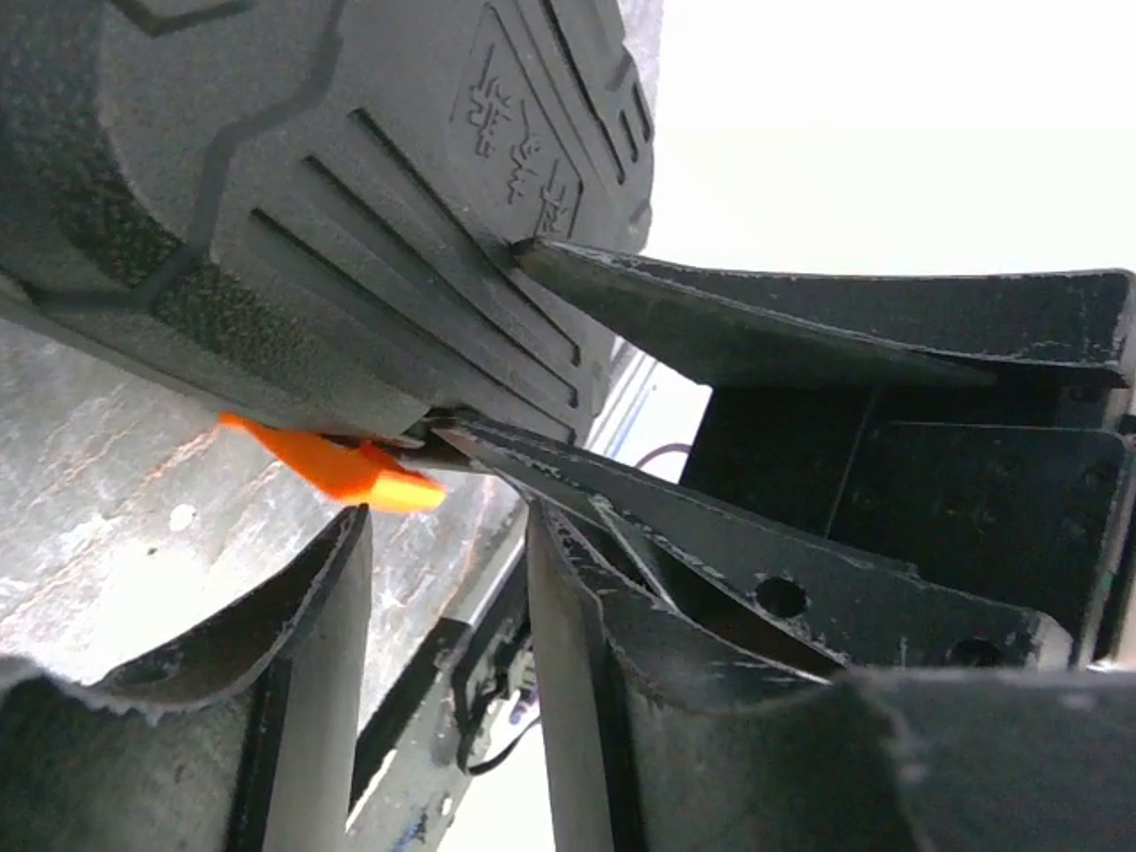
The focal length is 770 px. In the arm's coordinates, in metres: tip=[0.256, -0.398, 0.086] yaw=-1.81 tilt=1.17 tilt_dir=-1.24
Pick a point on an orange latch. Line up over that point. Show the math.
Orange latch: at (355, 474)
Where the gripper would land: (158, 455)
Gap right in the image ≈ 0.008 m
Gap up in the image ≈ 0.002 m
Image right, in the arm's axes = (cos(yaw), sin(yaw)) = (cos(-1.81), sin(-1.81)) = (-0.237, -0.972)
Image up, in the arm's axes = (-sin(yaw), cos(yaw)) = (0.972, -0.237)
Move = gap right × image right + gap up × image up = 0.008 × (-0.237, -0.972) + 0.002 × (0.972, -0.237) = (0.000, -0.008) m
New position = tip + move = (0.256, -0.398) + (0.000, -0.008) = (0.256, -0.406) m
Distance to move = √(0.000² + (-0.008)²) = 0.008 m
Already lined up (within 0.02 m)? 0.008 < 0.02, so yes
